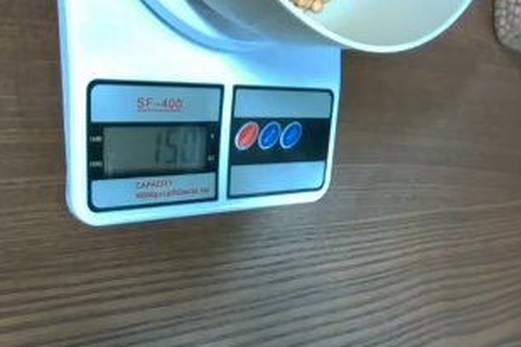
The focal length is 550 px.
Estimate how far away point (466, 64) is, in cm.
39.3
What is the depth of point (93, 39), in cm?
21.8
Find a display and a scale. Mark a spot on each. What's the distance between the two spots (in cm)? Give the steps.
Display: pixel (147, 149), depth ~ 24.2 cm
Scale: pixel (199, 103), depth ~ 25.1 cm
Difference in the image plane ~ 3.2 cm
Depth difference = 25.1 - 24.2 = 0.9 cm
Distance = sqrt(difference in the image plane**2 + depth difference**2) = sqrt(3.2**2 + 0.9**2) = 3.3 cm
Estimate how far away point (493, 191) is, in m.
0.434
